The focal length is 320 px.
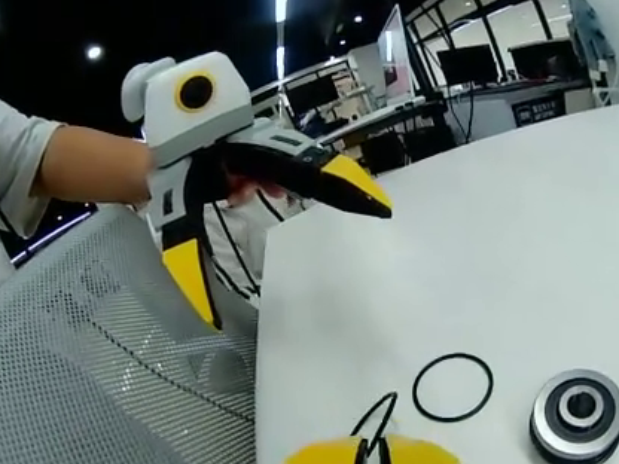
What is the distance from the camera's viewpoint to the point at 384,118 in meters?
0.680

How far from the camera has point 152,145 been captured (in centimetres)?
18.6

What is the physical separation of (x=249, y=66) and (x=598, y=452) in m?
4.984

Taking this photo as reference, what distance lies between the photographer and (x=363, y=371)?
0.565 feet

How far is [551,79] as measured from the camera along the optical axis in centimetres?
155.5

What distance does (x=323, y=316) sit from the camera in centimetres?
24.8

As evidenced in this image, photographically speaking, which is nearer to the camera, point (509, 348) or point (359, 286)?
point (509, 348)

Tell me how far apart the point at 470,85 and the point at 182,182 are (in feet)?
8.633

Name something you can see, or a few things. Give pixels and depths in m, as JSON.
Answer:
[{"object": "round wheel", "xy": [578, 421], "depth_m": 0.064}]

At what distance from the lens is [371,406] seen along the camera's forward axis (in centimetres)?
14.6

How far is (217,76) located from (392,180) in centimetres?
41.0

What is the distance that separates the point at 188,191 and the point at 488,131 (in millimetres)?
2242

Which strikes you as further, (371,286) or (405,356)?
(371,286)

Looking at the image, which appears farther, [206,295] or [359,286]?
[359,286]

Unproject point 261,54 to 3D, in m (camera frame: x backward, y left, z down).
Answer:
(-4.004, 0.782, -2.586)

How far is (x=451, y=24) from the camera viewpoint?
3.440 m

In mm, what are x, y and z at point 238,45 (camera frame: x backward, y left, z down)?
(-3587, 1018, -2503)

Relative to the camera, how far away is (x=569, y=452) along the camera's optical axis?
5.9cm
